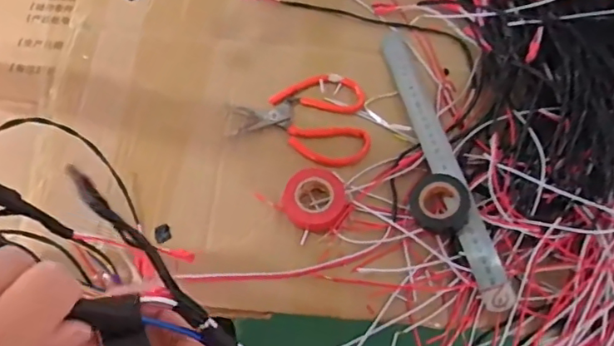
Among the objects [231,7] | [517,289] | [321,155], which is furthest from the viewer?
[231,7]

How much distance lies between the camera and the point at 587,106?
52.2 cm

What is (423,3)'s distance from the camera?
614 millimetres

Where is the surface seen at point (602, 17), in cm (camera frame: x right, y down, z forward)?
(30.1, -15.8, 54.4)

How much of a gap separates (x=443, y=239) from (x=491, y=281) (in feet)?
0.188

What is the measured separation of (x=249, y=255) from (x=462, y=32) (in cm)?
34.6

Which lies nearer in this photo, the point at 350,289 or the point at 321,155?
the point at 350,289

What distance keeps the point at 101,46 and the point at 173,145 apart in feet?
0.500

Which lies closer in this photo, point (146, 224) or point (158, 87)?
point (146, 224)

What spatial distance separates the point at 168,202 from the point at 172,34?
0.198 metres

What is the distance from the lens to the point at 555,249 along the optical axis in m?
0.488

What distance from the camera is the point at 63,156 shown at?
0.535 meters

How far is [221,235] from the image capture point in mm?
512

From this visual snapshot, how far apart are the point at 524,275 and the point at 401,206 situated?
127 millimetres

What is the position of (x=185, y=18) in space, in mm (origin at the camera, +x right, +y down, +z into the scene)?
(-138, -176, 610)

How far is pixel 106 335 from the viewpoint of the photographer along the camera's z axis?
0.729ft

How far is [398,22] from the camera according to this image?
61.0 cm

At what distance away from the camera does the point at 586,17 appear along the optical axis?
551 millimetres

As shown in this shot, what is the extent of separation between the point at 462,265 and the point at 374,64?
237mm

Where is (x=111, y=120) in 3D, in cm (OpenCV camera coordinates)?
(-20.4, -5.5, 56.0)

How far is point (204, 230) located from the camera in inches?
20.29

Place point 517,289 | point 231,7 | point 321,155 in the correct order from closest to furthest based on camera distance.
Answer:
point 517,289, point 321,155, point 231,7

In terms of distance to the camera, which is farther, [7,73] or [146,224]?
[7,73]
